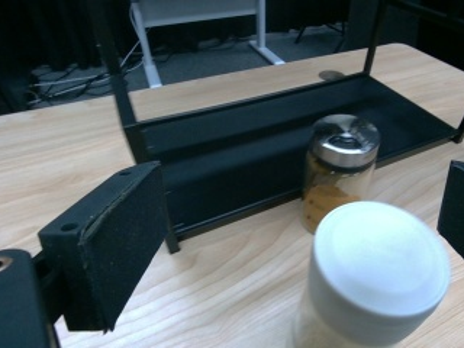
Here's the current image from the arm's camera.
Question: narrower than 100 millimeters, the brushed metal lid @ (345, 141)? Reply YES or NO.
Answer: YES

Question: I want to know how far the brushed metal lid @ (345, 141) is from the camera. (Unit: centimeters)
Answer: 22.7 centimeters

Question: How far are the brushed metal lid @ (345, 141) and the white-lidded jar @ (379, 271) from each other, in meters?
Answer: 0.131 meters

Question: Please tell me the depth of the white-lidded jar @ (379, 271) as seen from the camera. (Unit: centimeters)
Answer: 11.1 centimeters

